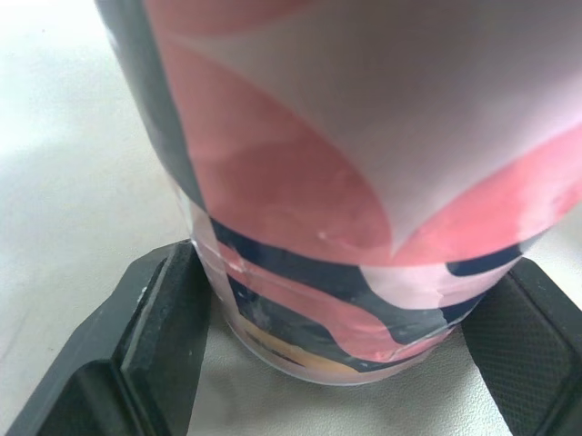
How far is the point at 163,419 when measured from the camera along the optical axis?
2.41 inches

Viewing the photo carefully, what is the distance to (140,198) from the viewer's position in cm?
11.0

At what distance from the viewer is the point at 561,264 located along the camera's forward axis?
0.097 m

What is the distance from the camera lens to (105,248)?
102 mm

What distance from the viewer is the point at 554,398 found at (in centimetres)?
6.0

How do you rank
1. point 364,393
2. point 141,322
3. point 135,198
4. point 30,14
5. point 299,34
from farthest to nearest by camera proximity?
point 30,14
point 135,198
point 364,393
point 141,322
point 299,34

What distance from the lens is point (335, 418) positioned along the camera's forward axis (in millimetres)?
81

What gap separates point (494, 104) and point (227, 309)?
0.060m

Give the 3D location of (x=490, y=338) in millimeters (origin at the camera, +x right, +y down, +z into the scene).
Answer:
(42, 25, 75)

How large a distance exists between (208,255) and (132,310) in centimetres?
1.7

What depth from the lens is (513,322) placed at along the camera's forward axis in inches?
2.71

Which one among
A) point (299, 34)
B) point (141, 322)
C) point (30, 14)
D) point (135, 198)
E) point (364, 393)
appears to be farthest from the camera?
point (30, 14)

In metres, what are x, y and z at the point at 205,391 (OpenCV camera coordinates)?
(-0.020, 0.040, 0.084)

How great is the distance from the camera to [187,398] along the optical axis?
2.77 inches

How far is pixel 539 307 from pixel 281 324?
0.046 metres

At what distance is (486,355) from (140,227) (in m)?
0.095

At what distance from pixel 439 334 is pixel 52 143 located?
13.0 centimetres

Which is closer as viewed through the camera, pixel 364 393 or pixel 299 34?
pixel 299 34

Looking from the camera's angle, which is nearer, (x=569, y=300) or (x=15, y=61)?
(x=569, y=300)

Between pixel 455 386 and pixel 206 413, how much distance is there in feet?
0.192

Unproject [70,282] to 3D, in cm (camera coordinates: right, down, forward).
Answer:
(-6.0, 1.7, 9.6)

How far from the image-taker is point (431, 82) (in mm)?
36

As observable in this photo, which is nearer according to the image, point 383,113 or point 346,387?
point 383,113
